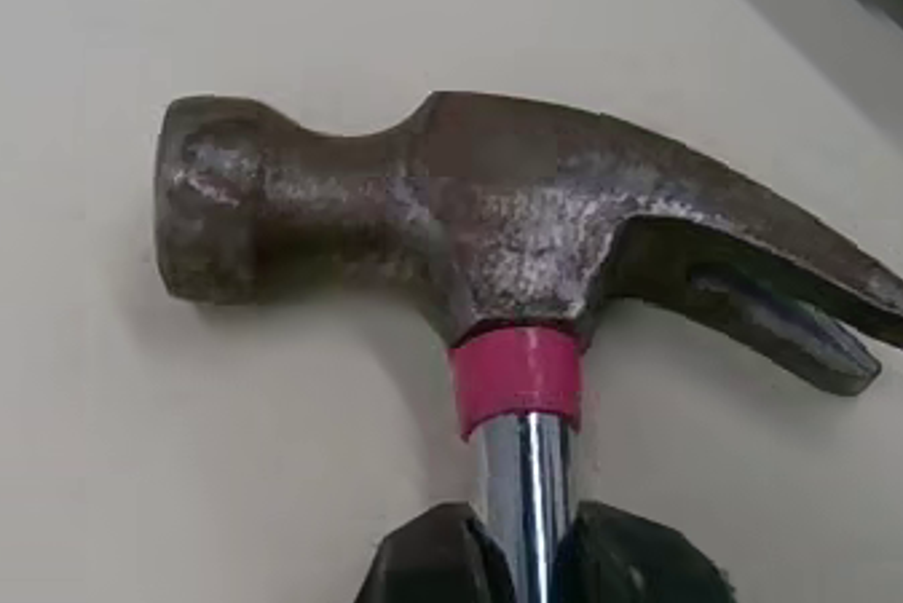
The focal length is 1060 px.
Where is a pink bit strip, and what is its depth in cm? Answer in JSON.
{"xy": [515, 368], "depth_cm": 9.8}
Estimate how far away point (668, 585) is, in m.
0.079
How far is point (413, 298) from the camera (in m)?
0.108
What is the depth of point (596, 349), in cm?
11.1
